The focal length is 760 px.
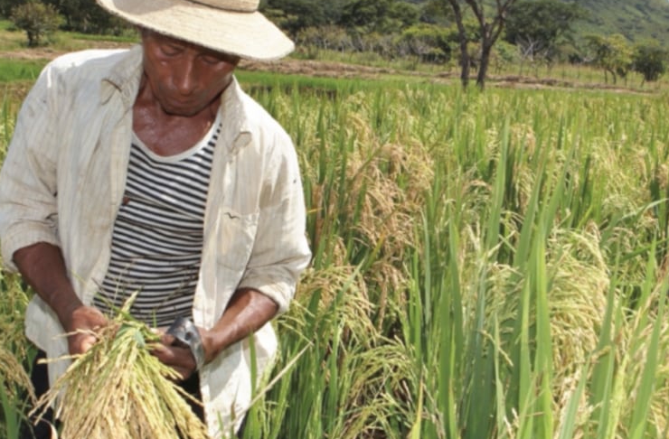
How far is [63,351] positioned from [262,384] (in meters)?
0.43

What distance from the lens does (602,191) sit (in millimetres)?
2770

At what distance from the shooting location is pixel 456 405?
56.7 inches

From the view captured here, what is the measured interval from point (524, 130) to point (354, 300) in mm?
2083

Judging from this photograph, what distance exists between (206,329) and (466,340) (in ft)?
1.71

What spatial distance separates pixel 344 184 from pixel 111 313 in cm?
126

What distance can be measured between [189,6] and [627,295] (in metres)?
1.23

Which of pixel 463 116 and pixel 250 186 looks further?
pixel 463 116

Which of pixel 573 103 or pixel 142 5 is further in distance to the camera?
pixel 573 103

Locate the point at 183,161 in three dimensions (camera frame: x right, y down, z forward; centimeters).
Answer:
(-32, -13, 165)

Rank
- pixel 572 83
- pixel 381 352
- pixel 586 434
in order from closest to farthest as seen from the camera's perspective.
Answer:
pixel 586 434 → pixel 381 352 → pixel 572 83

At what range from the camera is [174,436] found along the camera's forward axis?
976mm

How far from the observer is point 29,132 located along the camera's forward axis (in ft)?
5.29

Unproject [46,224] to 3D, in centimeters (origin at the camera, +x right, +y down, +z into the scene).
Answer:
(-61, 1, 164)

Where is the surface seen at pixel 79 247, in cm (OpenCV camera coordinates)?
(-53, 6, 162)

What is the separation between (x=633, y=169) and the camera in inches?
136

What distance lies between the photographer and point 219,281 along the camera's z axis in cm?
171

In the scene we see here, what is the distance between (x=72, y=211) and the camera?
161 centimetres

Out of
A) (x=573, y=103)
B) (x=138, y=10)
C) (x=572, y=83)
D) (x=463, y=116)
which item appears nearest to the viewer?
(x=138, y=10)

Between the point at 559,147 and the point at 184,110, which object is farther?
the point at 559,147

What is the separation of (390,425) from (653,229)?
168 cm

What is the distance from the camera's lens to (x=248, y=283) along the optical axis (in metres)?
1.73

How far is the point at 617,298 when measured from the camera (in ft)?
4.97
